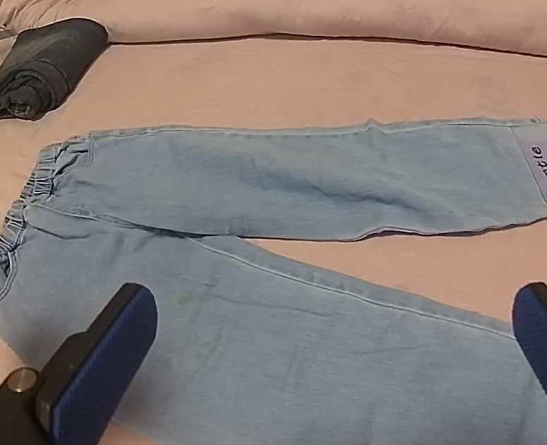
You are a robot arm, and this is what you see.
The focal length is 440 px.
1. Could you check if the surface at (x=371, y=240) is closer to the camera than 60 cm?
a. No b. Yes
b
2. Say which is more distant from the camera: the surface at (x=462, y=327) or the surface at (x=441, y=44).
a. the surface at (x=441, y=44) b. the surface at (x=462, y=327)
a
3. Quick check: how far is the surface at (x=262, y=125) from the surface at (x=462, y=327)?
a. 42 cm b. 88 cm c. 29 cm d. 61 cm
c
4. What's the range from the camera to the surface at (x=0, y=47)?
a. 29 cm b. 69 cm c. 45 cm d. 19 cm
b
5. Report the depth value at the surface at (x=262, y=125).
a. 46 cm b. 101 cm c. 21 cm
a
